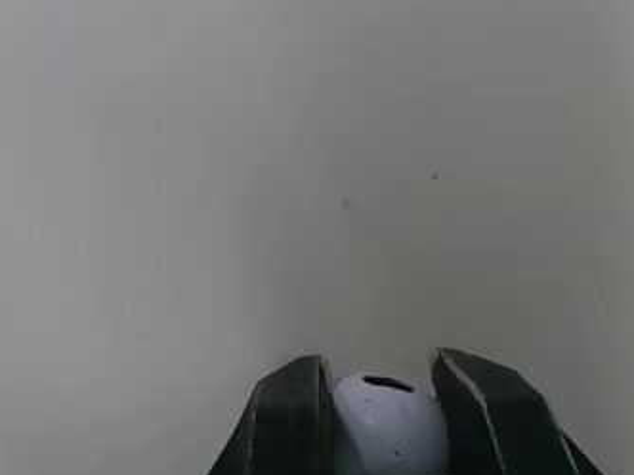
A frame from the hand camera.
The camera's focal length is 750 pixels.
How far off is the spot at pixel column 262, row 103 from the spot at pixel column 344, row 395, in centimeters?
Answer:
Close to 3.9 cm.
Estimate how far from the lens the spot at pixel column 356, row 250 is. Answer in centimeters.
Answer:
Its depth is about 10.0 cm.
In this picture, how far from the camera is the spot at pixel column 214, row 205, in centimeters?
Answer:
I'd estimate 10.0 cm.
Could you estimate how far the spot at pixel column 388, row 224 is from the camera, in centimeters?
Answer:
The camera is 10.0 cm from the spot at pixel column 388, row 224.
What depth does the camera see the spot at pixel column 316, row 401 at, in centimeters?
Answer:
About 7.9 cm.
